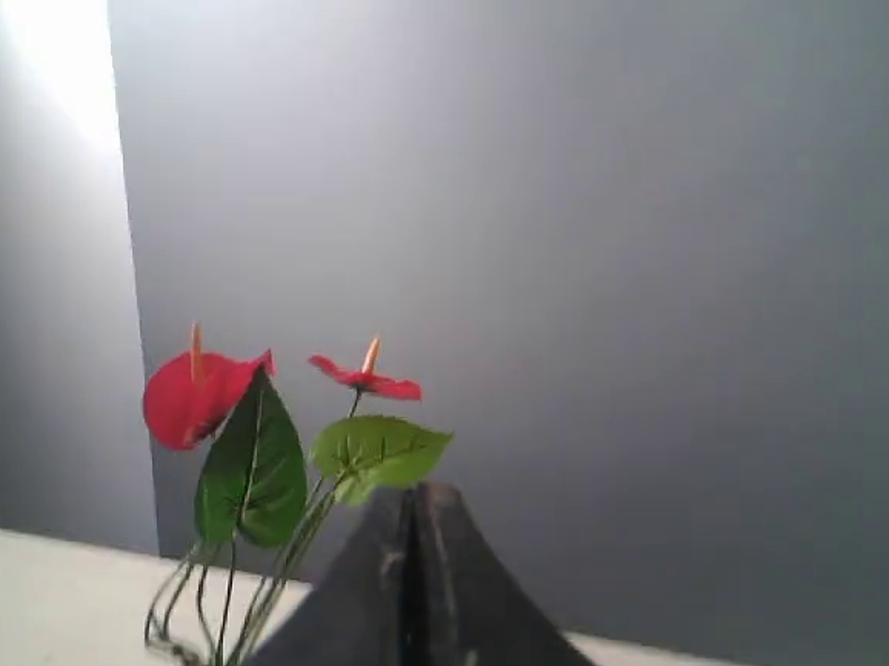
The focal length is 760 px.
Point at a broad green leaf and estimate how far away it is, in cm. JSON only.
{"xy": [369, 452], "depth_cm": 54.4}
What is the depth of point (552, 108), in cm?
89.0
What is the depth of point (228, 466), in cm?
47.8
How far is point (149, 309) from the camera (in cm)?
123.5
